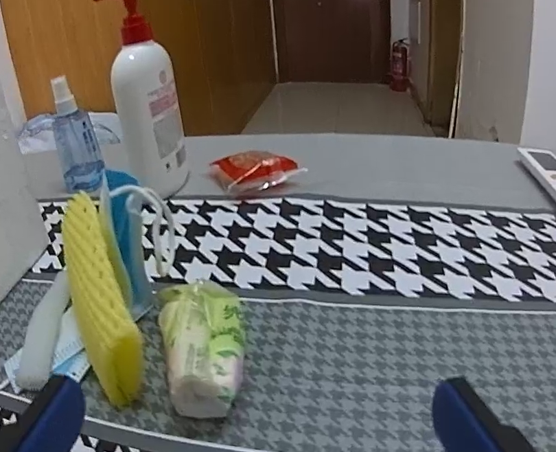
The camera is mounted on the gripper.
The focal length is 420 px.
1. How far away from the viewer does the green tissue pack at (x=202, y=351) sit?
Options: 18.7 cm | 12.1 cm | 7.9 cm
18.7 cm
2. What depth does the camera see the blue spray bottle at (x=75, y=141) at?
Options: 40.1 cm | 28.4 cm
40.1 cm
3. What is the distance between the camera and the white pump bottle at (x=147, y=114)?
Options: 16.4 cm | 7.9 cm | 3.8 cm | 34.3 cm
34.3 cm
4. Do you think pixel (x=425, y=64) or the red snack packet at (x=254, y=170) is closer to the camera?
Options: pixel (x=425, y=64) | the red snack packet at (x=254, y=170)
the red snack packet at (x=254, y=170)
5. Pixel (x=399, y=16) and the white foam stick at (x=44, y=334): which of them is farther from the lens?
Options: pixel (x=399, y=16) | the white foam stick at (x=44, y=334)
pixel (x=399, y=16)
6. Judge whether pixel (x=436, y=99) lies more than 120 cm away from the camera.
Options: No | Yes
Yes
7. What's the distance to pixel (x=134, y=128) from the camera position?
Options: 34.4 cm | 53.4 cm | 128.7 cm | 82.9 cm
34.4 cm
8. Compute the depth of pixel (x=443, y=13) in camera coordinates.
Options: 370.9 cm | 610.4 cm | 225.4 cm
225.4 cm
